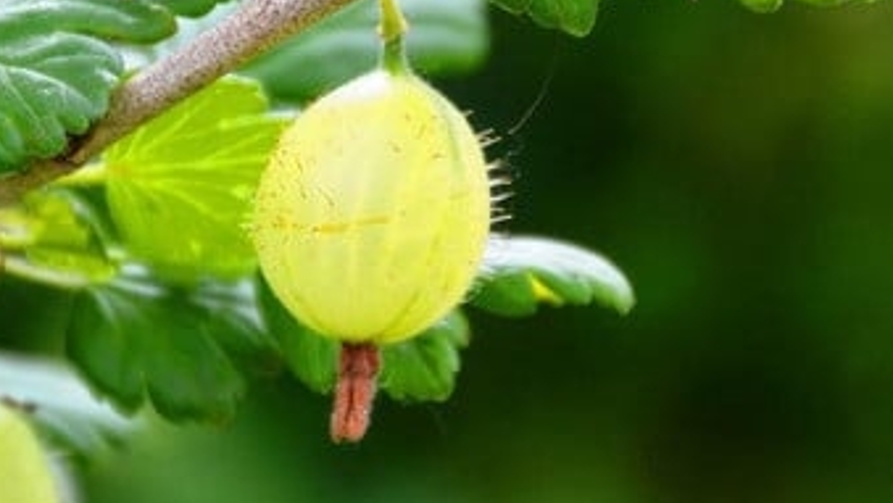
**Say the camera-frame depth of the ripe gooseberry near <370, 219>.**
Roughly 296 mm

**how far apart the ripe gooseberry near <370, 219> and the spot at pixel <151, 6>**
Roughly 32 mm

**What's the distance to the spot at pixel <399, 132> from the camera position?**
Roughly 301 mm

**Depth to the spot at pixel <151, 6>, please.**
Roughly 316 mm

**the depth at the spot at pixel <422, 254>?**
Roughly 298 mm

